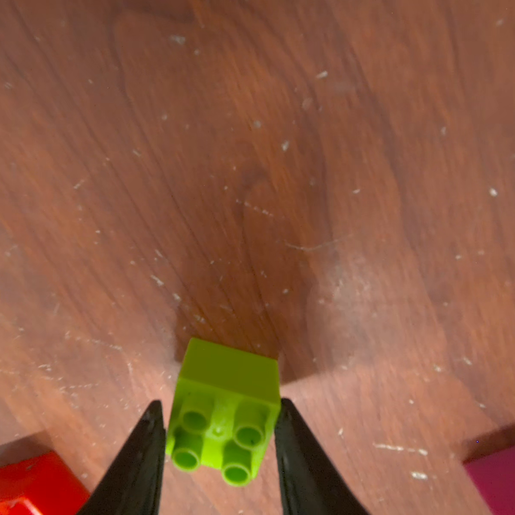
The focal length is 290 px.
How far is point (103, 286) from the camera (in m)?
0.103
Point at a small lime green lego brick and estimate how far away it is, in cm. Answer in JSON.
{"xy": [228, 395], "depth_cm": 8.7}
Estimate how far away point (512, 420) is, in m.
0.105
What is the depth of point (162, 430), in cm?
8.8
